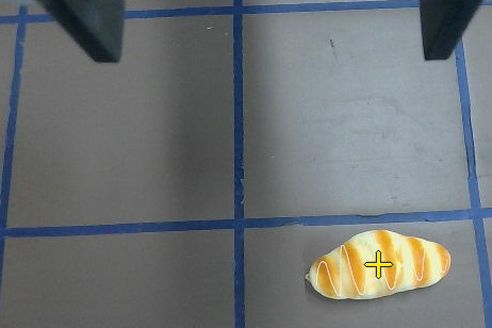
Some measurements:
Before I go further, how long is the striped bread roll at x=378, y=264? My estimate is 13.8 cm.
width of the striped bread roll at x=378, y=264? 6.2 cm or so.
